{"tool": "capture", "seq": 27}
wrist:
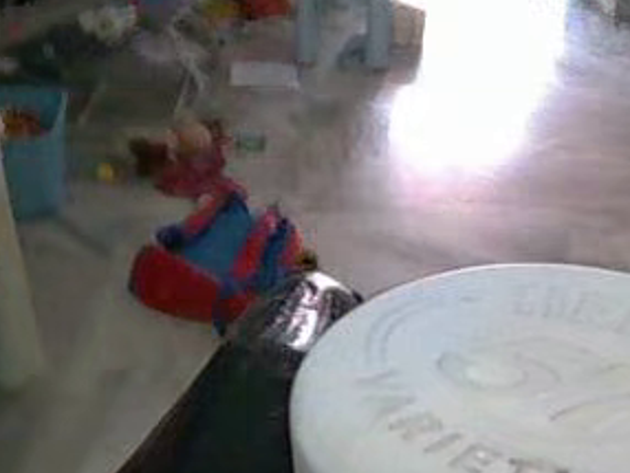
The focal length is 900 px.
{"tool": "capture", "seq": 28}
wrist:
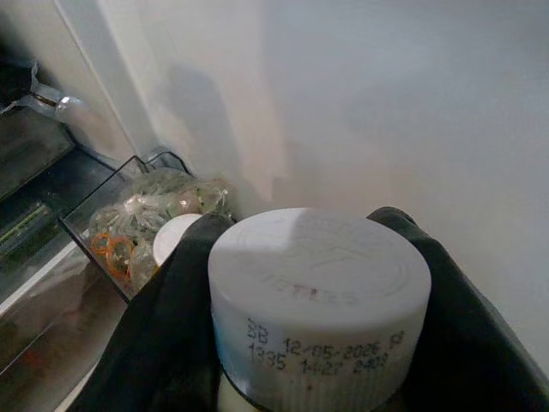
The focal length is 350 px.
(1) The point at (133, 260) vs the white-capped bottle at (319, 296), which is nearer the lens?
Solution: the white-capped bottle at (319, 296)
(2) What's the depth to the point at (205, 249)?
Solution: ~7.0 centimetres
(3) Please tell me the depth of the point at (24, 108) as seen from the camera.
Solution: ~43.0 centimetres
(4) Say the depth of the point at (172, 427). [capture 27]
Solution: ~6.6 centimetres
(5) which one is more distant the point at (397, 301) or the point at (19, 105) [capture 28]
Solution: the point at (19, 105)
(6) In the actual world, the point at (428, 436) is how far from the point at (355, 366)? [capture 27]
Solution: ~0.8 centimetres
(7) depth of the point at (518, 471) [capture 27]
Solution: ~5.5 centimetres
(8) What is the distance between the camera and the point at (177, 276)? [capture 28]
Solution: ~6.4 centimetres
